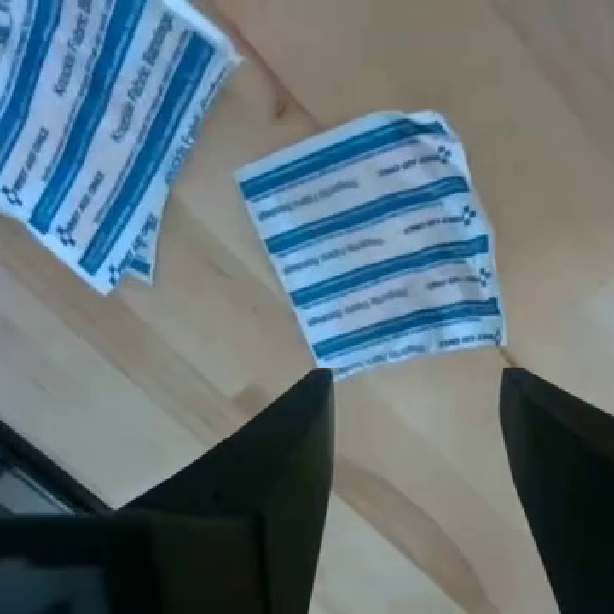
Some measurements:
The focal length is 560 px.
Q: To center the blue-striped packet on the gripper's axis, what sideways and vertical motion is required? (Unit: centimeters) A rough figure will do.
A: 1cm to the left and 2cm up to line up with the blue-striped packet.
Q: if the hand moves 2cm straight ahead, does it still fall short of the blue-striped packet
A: yes
